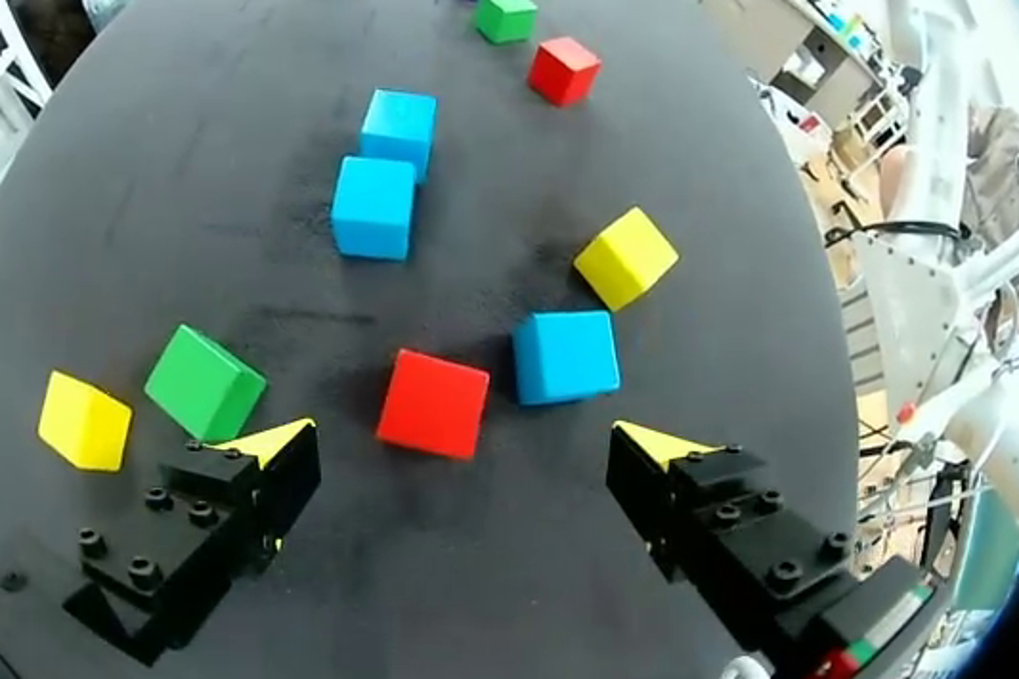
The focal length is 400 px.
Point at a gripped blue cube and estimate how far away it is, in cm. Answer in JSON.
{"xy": [373, 196], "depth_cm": 15.1}
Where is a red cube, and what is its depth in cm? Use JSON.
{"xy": [436, 396], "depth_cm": 12.6}
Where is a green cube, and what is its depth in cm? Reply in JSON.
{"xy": [199, 385], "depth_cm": 11.2}
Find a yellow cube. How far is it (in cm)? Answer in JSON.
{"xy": [628, 257], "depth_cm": 15.8}
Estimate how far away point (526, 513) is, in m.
0.140
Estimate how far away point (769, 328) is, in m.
0.195
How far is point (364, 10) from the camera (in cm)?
25.0
